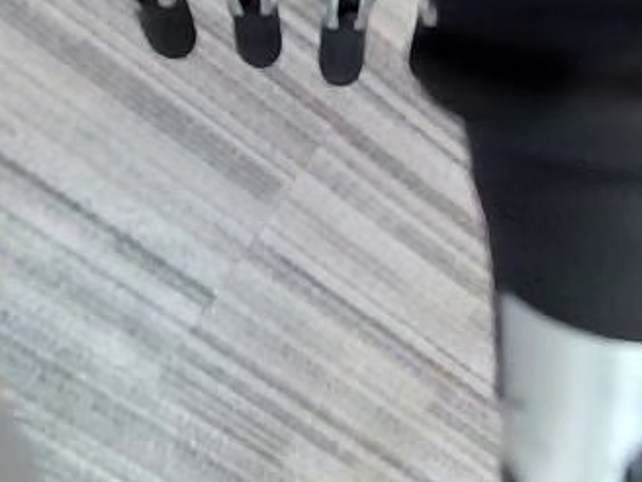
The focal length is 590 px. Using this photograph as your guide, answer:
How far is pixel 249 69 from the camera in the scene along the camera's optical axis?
615 millimetres

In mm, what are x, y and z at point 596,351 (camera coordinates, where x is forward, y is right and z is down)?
(85, 39, 16)

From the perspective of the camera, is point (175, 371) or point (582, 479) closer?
point (582, 479)

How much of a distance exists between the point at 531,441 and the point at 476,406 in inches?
24.32

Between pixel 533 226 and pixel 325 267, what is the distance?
55.3 centimetres

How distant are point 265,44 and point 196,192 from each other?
0.41m

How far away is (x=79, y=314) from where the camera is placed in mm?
561

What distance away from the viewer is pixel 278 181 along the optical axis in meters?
0.62

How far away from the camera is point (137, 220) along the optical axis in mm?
577

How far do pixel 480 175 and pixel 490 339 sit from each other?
637 mm

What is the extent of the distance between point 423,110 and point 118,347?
1.357ft

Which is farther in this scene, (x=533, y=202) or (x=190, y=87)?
(x=190, y=87)

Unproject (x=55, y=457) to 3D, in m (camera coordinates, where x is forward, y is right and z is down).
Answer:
(0.554, -0.232, 0.187)

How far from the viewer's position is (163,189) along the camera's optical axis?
58.5 centimetres

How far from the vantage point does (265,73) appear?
24.46 inches

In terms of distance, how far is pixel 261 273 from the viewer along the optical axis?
0.61 meters

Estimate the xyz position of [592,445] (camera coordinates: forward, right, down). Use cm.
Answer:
(9.1, 4.1, 3.0)

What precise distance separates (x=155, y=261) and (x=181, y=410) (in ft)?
0.47

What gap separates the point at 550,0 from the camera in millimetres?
68

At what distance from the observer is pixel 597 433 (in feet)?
0.29
